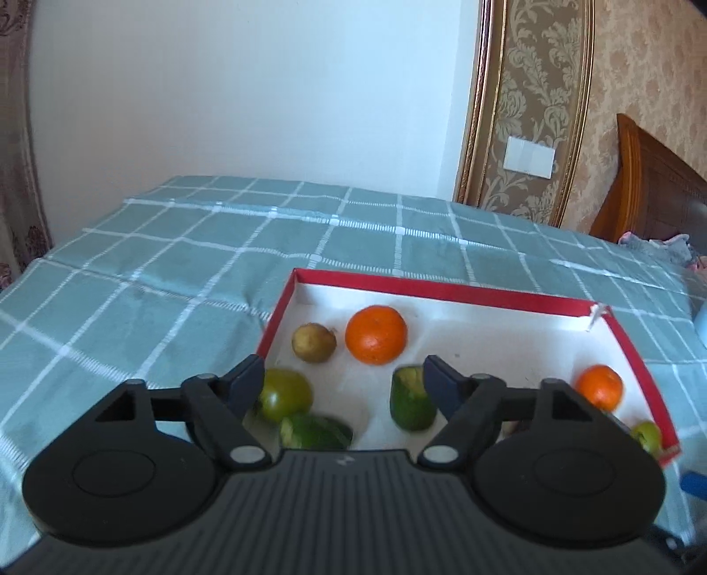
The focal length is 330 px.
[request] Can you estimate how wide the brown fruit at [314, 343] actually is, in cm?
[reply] 3.1 cm
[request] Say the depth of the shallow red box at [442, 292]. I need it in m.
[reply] 0.276 m
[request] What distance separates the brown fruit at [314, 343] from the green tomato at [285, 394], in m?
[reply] 0.055 m
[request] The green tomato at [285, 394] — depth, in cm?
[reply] 17.3 cm
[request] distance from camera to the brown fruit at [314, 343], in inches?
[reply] 8.8 in
